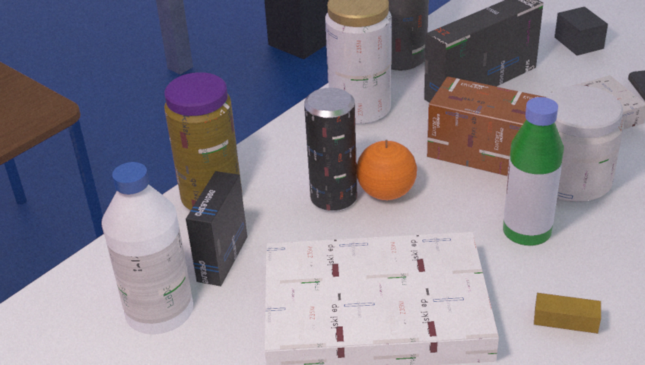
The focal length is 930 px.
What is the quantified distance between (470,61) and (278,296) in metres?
0.44

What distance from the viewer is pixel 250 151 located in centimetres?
112.5

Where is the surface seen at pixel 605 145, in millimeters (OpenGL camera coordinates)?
(297, 39, -974)

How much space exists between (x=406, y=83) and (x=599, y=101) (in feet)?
0.99

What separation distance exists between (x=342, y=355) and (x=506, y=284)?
0.20 m

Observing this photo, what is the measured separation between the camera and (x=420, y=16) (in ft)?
3.97

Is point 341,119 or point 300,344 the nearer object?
point 300,344

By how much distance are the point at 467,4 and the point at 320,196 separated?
0.52 meters

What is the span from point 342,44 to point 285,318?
371 millimetres

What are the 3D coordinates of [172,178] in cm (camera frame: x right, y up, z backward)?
(-42.5, 1.2, -262.4)

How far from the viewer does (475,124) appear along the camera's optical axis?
1.04 metres

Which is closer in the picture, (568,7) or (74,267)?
(74,267)

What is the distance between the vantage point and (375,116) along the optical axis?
45.32 inches

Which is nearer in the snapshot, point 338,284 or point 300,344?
point 300,344

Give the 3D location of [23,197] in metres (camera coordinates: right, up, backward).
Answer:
(-0.823, -0.041, -2.551)

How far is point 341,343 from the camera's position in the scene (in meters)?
0.83

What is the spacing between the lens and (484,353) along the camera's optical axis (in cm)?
84.4

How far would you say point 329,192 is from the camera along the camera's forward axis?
1008 mm

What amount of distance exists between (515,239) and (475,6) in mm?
527

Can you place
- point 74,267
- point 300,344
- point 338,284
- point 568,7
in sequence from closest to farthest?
point 300,344
point 338,284
point 74,267
point 568,7

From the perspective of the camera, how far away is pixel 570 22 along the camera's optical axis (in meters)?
1.26

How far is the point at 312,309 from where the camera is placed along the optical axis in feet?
2.85

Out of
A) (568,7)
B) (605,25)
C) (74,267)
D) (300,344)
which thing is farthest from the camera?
(568,7)
